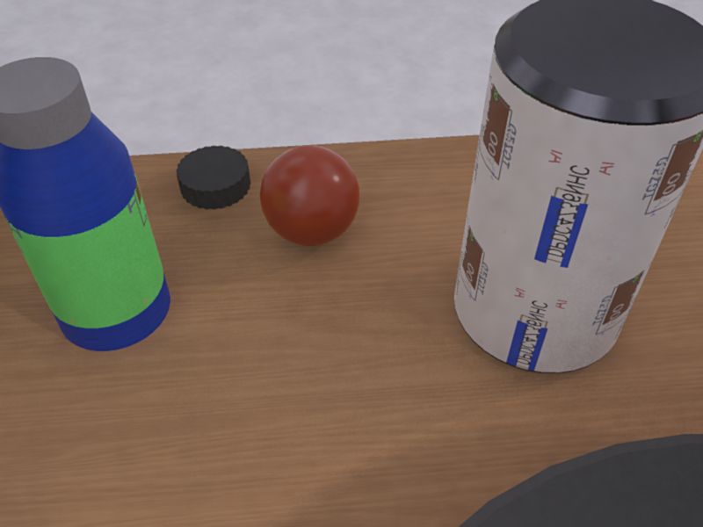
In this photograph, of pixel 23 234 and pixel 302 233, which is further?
pixel 302 233

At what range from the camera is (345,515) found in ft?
0.774

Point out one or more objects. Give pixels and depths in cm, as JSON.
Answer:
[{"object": "can", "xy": [576, 175], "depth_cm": 20.0}, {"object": "bottle", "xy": [76, 208], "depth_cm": 22.8}]

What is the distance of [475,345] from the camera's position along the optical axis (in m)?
0.282

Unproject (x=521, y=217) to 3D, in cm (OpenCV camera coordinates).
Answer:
(5.2, -1.4, 22.1)

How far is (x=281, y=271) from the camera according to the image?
30.8 cm

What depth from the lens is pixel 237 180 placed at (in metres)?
0.331

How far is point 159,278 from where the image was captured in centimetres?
28.0

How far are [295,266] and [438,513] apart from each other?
122 millimetres

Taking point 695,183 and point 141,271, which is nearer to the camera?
point 141,271

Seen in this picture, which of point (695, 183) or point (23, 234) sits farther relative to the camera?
point (695, 183)

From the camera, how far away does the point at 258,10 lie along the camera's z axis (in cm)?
183.5

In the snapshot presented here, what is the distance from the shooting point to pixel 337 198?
29.2 cm

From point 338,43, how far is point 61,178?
5.209ft

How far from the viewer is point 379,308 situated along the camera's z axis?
0.294m

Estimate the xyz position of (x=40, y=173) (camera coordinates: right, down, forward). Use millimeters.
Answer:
(-95, -28, 221)

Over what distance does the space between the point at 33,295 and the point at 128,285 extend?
0.064 m

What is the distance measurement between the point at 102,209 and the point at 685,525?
0.204m
